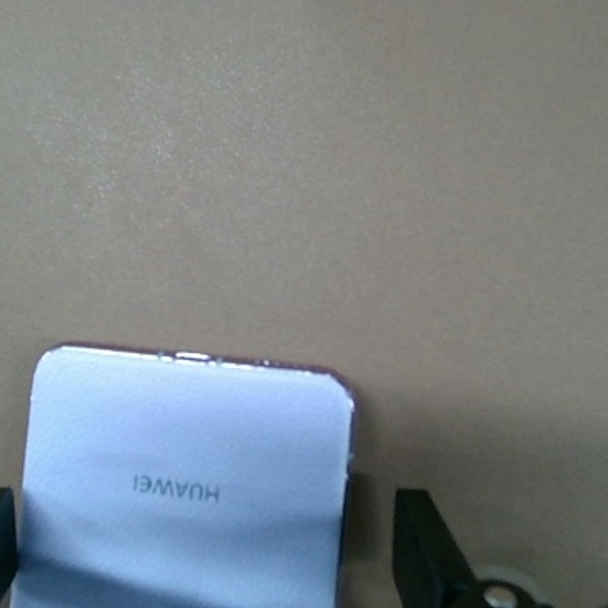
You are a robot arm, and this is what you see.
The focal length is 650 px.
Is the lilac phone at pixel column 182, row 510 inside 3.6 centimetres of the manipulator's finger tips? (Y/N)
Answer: Y
